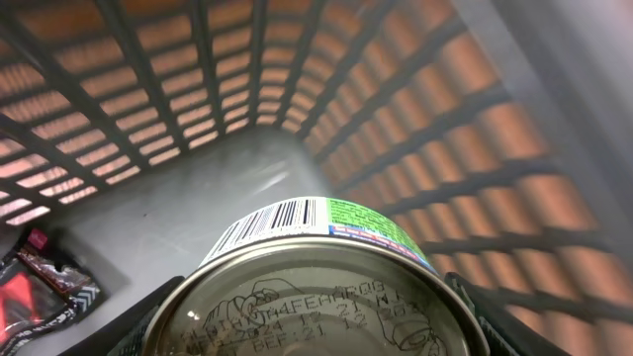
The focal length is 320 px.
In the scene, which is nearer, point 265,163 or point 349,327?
point 349,327

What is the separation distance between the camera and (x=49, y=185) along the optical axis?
22.6 cm

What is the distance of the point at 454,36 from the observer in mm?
135

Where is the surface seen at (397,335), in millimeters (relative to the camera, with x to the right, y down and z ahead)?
(17, 32, 66)

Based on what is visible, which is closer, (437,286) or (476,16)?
(437,286)

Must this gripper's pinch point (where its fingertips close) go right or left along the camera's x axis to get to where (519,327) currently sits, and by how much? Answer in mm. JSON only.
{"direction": "right", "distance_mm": 42}

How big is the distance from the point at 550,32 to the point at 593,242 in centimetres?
8.1

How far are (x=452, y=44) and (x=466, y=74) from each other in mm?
15

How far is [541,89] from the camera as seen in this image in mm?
118

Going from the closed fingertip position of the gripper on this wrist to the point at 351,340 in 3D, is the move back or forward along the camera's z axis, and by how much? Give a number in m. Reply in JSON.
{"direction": "back", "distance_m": 0.029}

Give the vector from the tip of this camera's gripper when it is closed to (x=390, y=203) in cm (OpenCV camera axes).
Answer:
(5.5, -1.6, 14.3)

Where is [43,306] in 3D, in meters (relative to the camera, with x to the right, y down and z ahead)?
(-0.215, 0.100, 0.249)

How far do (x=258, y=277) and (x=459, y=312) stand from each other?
42 mm

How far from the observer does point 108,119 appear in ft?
0.657

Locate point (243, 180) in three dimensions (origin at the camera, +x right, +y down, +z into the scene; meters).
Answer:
(-0.072, 0.002, 0.315)

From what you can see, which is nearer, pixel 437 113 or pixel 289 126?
pixel 437 113

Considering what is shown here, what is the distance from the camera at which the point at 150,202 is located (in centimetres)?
29.0

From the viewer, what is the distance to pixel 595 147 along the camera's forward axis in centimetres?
11.1

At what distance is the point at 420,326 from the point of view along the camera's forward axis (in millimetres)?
66

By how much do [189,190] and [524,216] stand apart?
0.868ft

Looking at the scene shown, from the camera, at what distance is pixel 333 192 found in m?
0.314

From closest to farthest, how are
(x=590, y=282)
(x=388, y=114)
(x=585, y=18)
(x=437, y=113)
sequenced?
(x=585, y=18) → (x=590, y=282) → (x=437, y=113) → (x=388, y=114)

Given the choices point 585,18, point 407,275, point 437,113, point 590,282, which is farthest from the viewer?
point 437,113

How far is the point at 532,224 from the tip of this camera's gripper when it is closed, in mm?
109

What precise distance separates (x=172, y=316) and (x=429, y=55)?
14.6 cm

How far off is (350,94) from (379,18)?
0.195 ft

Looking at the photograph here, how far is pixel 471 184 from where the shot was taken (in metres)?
0.164
